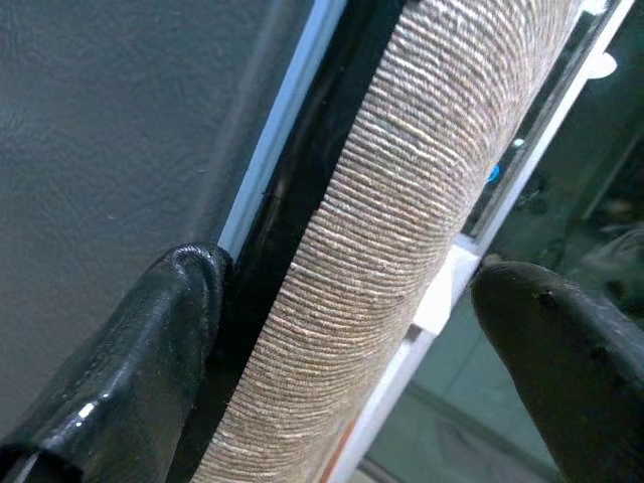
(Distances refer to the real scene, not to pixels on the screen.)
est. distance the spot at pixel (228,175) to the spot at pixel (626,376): 95 millimetres
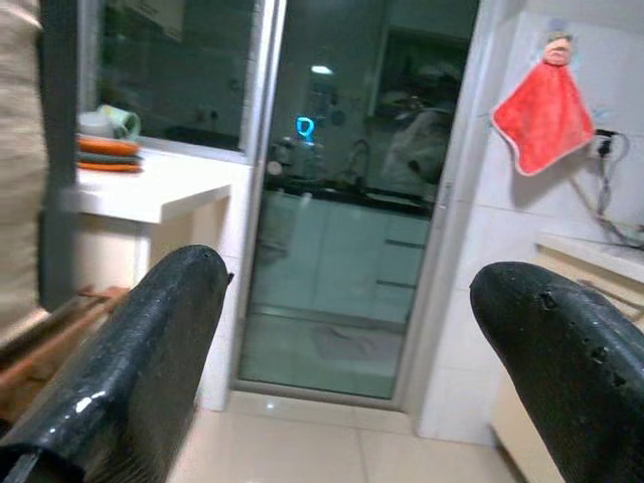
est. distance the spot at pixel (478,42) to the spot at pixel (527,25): 127 millimetres
